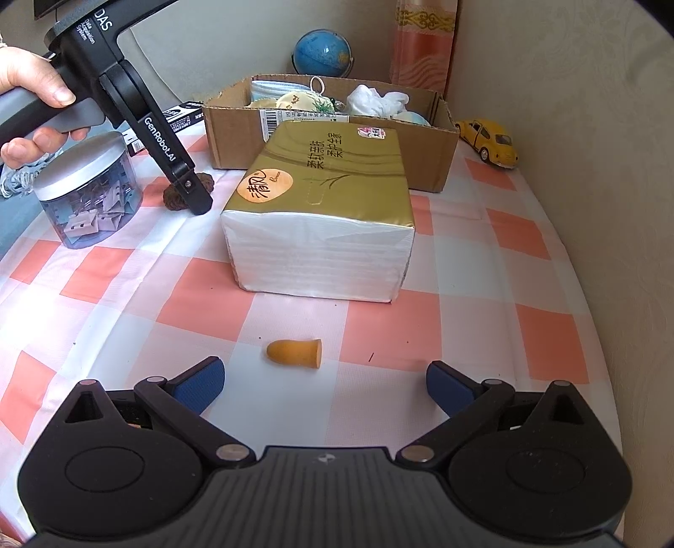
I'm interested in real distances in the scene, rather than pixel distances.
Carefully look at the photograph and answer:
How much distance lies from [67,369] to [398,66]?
0.900 m

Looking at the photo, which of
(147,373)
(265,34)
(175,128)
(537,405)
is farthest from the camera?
(265,34)

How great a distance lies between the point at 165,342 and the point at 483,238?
0.240m

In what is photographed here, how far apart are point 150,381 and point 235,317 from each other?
9.2cm

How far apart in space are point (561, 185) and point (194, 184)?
334 mm

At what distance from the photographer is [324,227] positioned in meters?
0.146

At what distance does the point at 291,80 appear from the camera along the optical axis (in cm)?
31.7

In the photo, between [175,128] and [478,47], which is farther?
[478,47]

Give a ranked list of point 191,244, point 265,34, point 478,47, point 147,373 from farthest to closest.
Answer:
point 265,34, point 478,47, point 191,244, point 147,373

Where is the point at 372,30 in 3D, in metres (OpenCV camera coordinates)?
(0.163, -0.969, 0.876)

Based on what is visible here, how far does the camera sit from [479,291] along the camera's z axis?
0.193 metres

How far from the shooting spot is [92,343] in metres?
0.155

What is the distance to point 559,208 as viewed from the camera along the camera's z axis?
0.247m

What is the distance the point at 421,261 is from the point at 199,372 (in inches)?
6.26

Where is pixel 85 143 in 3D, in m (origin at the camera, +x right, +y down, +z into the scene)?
(-0.233, -0.140, 0.209)

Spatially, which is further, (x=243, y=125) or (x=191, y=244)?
(x=243, y=125)

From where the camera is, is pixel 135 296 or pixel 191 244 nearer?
pixel 135 296

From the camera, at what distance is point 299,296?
0.186 metres

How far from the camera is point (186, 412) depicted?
0.067m

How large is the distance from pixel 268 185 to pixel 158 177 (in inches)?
8.36

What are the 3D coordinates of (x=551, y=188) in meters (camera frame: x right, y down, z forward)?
(0.239, -0.107, 0.261)

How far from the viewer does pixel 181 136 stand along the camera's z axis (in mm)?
365

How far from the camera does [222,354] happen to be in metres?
0.159
